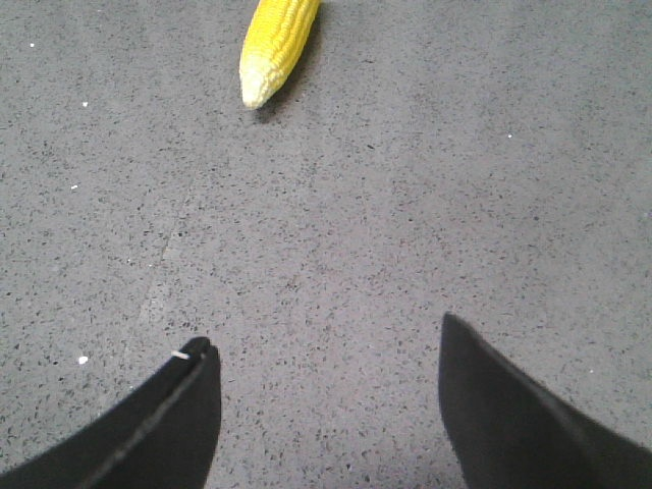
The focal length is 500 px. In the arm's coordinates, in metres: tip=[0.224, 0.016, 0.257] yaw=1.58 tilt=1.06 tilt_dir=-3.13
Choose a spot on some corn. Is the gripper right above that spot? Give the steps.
Corn: pixel (276, 46)
Going straight down, the gripper lands: below the image
Gap right in the image ~ -0.039 m
Gap up in the image ~ 0.309 m
Image right, in the arm's axes = (cos(yaw), sin(yaw)) = (cos(1.58), sin(1.58)) = (-0.009, 1.000)
Image up, in the arm's axes = (-sin(yaw), cos(yaw)) = (-1.000, -0.009)
Move = gap right * image right + gap up * image up = -0.039 * (-0.009, 1.000) + 0.309 * (-1.000, -0.009) = (-0.309, -0.042) m
Target = tip + move = (0.224, 0.016) + (-0.309, -0.042) = (-0.085, -0.026) m
Length of the move = sqrt((-0.309)**2 + (-0.042)**2) = 0.312 m
Lined up (within 0.02 m)? 0.312 >= 0.02, so no
